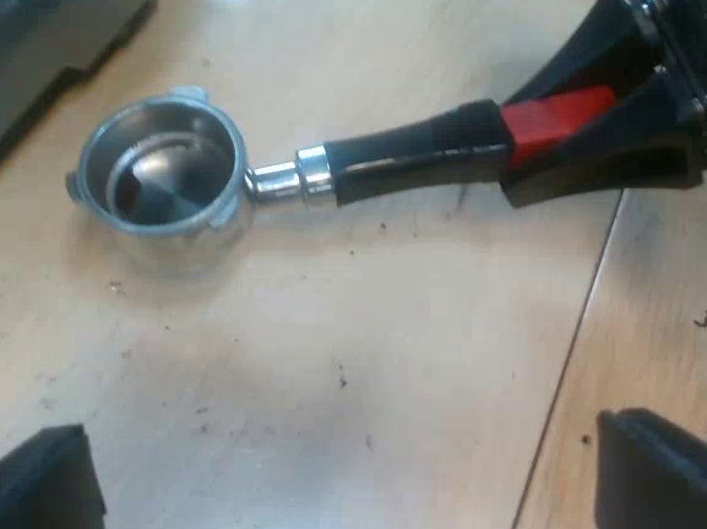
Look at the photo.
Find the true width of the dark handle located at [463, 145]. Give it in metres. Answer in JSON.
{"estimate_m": 0.024}
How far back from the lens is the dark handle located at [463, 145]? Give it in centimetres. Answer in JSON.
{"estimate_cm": 28.3}
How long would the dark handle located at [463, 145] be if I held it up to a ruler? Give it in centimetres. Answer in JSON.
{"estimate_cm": 7.1}
